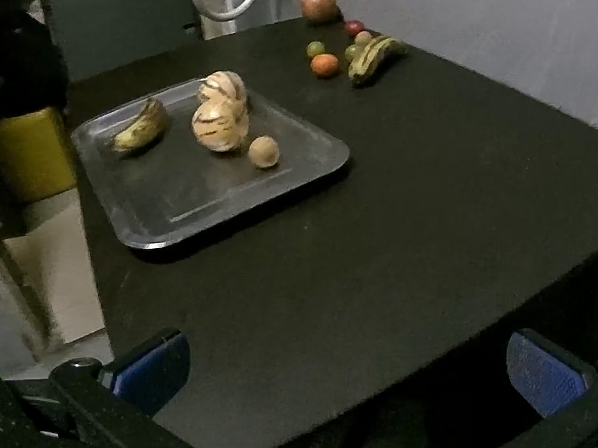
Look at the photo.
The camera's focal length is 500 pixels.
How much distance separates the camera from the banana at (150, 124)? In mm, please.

Roughly 469 mm from the viewpoint.

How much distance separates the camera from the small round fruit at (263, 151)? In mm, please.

Roughly 413 mm from the viewpoint.

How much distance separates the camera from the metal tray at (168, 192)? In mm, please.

Roughly 402 mm from the viewpoint.

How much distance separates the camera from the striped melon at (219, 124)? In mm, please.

Roughly 433 mm from the viewpoint.

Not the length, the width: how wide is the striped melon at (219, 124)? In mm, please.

About 54 mm.

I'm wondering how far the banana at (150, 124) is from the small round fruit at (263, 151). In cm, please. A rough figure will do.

About 15 cm apart.

